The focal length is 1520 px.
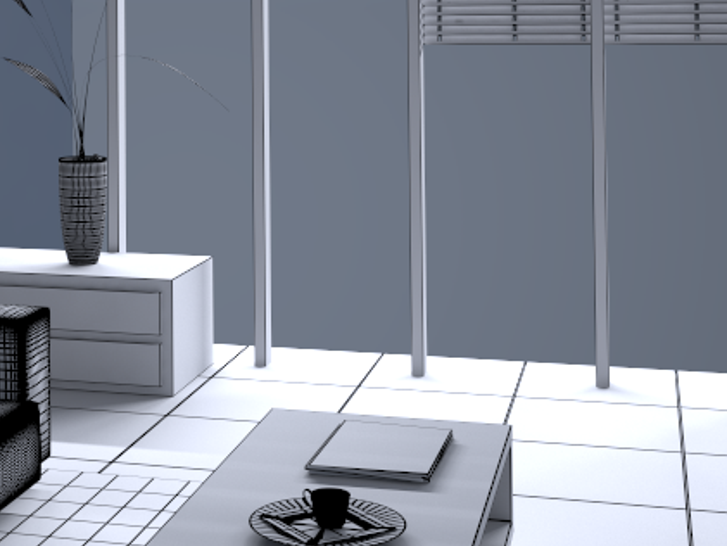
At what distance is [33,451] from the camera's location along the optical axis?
464cm

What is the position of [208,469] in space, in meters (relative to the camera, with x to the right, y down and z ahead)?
(-0.51, 0.63, 5.14)

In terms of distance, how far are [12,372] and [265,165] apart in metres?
1.99

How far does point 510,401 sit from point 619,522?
1.36 m

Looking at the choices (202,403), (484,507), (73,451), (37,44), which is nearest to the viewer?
(484,507)

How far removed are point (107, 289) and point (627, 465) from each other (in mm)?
2045

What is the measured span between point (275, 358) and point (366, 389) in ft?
2.09

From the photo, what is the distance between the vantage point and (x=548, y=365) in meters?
6.67

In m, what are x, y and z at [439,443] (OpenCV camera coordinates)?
(0.18, 0.41, 3.97)

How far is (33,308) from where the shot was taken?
4.86 metres

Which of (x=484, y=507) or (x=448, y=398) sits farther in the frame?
(x=448, y=398)

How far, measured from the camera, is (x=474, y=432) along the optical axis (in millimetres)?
4160

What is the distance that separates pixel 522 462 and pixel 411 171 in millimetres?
1459

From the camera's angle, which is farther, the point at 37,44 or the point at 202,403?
the point at 37,44

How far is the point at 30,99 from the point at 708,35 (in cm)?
1346

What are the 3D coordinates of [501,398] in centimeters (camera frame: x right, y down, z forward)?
(52, 46, 612)

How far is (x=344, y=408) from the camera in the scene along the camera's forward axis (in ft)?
19.4

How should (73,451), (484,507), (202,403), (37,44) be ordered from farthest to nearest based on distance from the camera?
(37,44), (202,403), (73,451), (484,507)

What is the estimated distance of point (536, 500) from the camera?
492 centimetres

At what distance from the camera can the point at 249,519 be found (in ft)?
11.0

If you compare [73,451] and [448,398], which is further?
[448,398]

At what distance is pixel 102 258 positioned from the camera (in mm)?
6439

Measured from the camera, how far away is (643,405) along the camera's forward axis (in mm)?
6063
